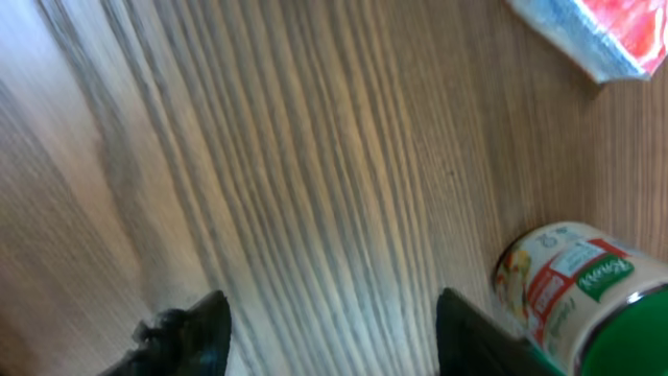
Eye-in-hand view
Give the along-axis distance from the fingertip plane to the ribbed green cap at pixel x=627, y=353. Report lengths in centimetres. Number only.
1.1
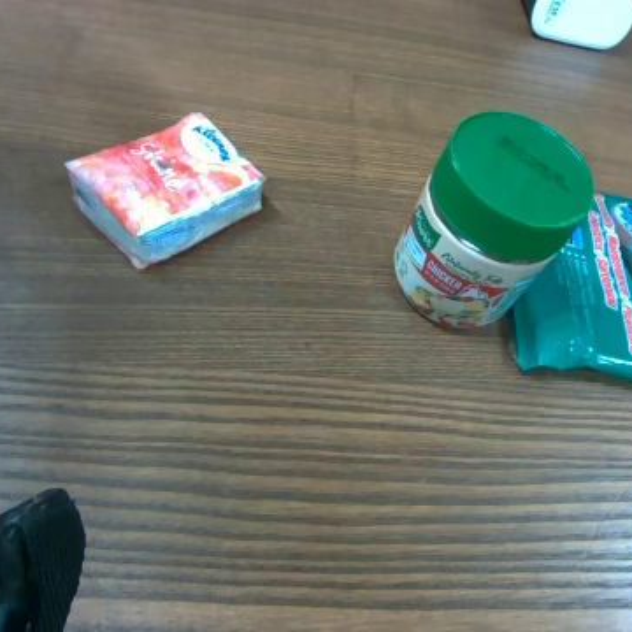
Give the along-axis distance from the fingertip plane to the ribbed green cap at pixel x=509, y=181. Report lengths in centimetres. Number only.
16.0
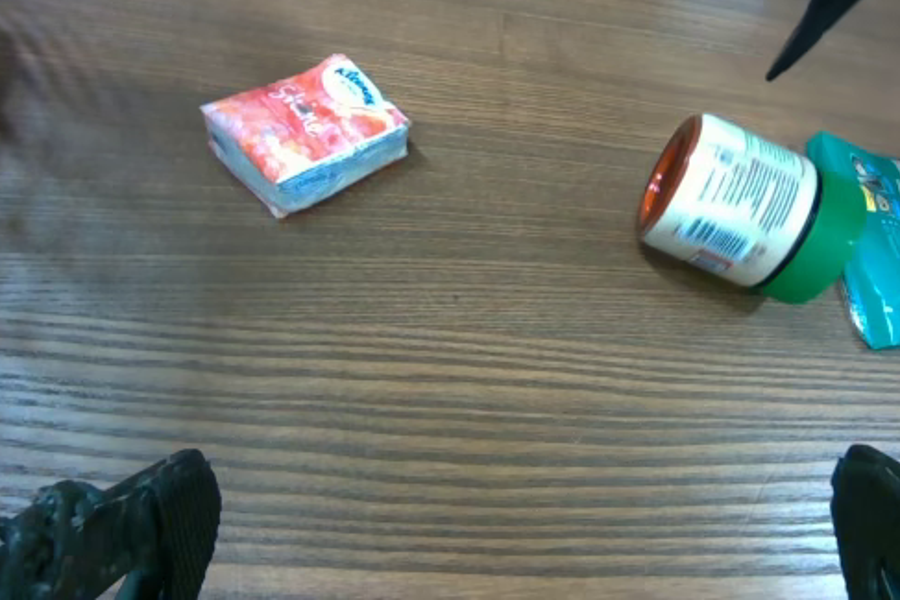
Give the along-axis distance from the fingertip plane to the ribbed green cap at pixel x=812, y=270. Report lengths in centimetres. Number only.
16.6
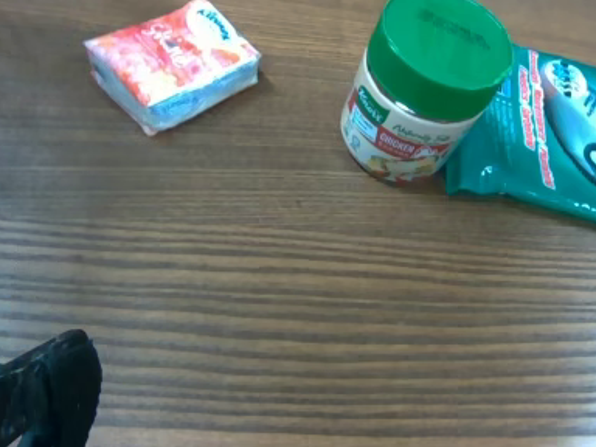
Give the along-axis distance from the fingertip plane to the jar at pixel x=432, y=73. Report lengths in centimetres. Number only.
14.6
